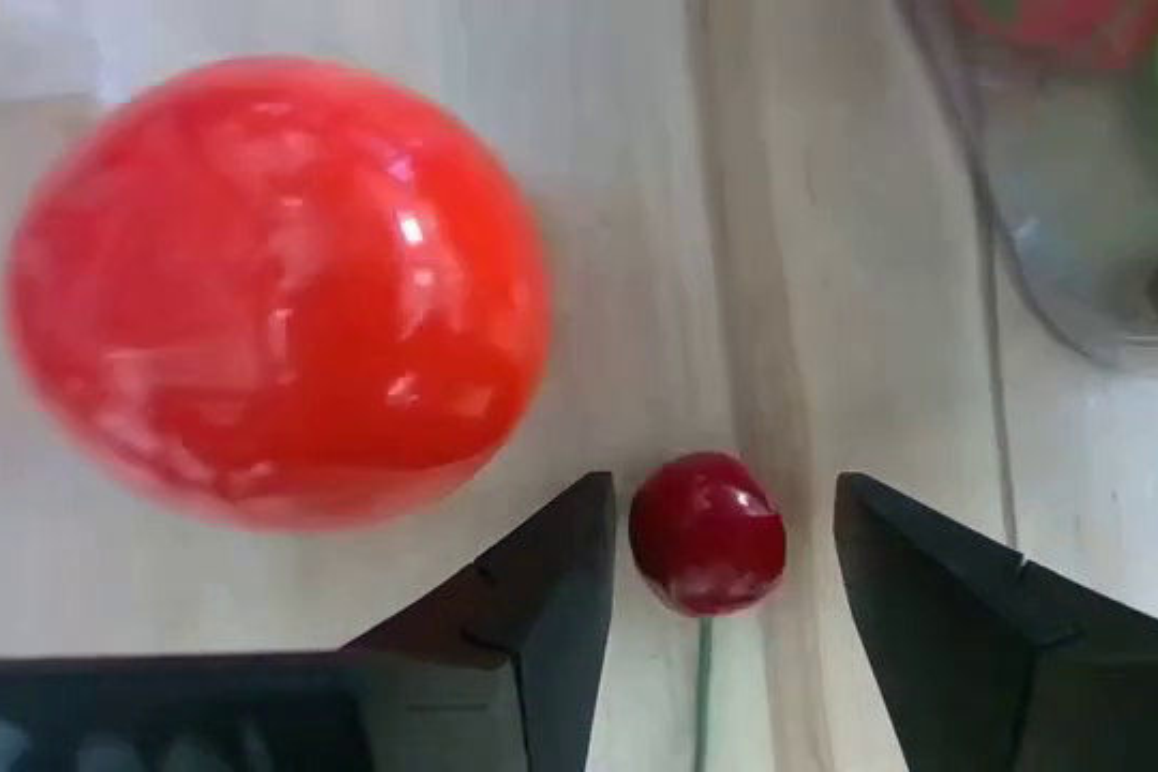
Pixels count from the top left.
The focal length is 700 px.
How wide does the hand have to open to take the small dark-red cherry? (in cm) A rough figure will do. Digits only.
Answer: 2
What's nearer the camera in this picture, the red toy tomato or the small dark-red cherry?
Answer: red toy tomato
